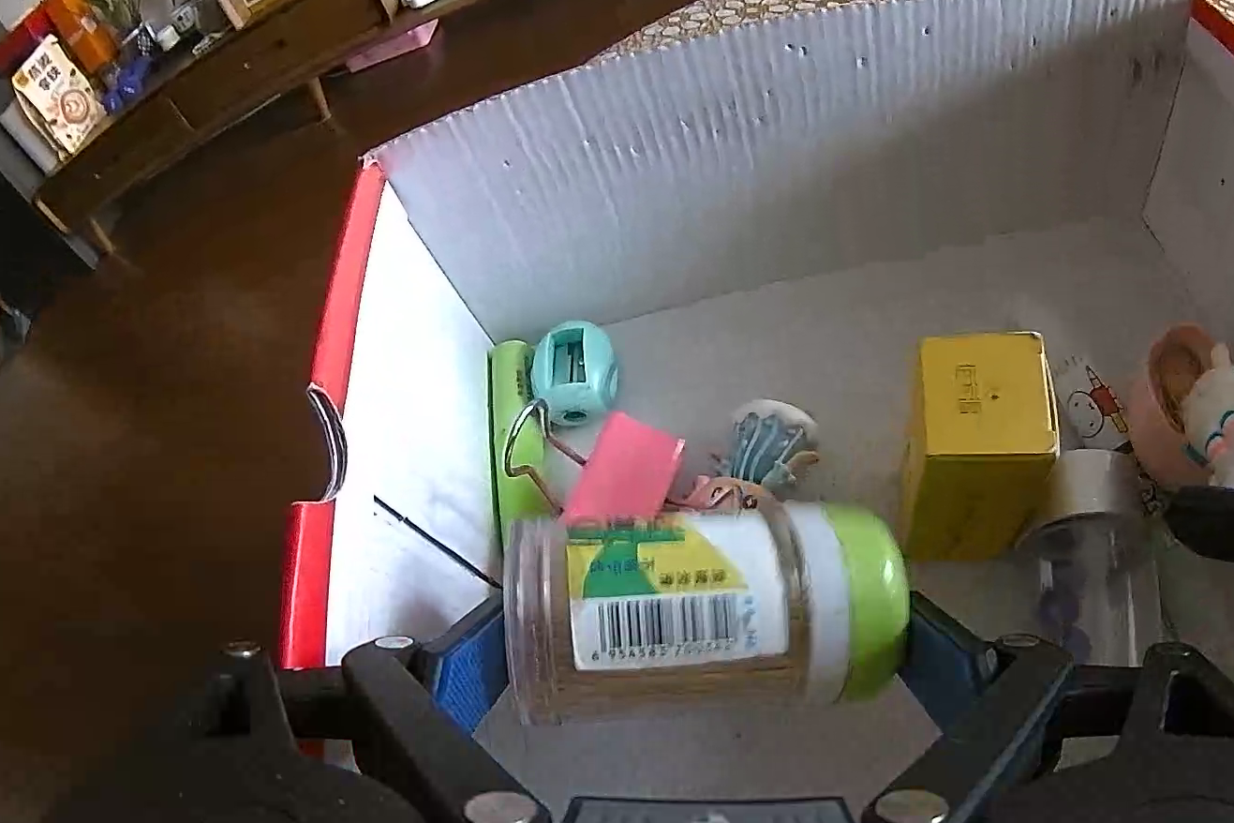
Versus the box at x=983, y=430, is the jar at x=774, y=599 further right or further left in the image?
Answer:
Left
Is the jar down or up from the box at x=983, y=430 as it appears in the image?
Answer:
Down
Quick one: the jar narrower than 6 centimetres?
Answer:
Yes
